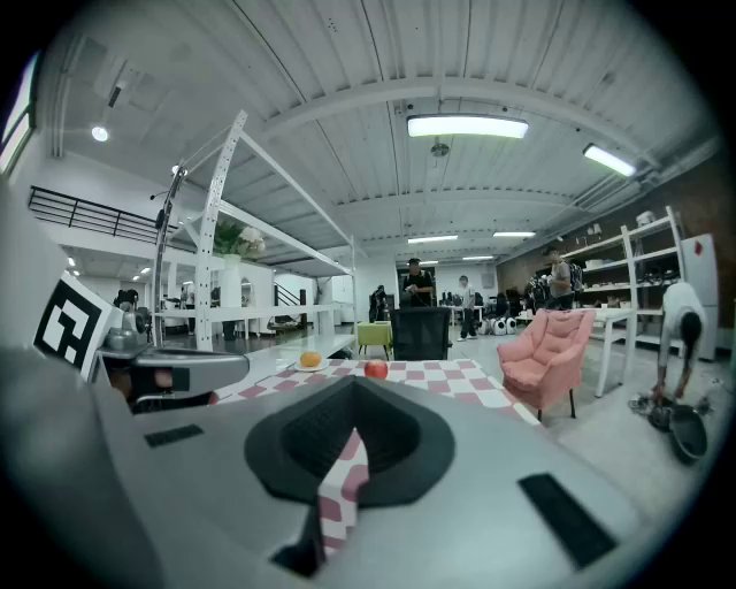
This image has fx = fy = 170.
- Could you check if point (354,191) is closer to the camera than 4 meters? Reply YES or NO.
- YES
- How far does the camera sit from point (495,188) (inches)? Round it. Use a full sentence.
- From where the picture was taken, point (495,188) is about 92 inches away.
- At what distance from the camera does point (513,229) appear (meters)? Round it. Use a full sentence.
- Point (513,229) has a depth from the camera of 3.86 meters.
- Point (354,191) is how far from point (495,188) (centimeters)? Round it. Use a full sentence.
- Point (495,188) and point (354,191) are 246 centimeters apart.
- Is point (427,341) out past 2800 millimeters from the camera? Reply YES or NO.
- NO
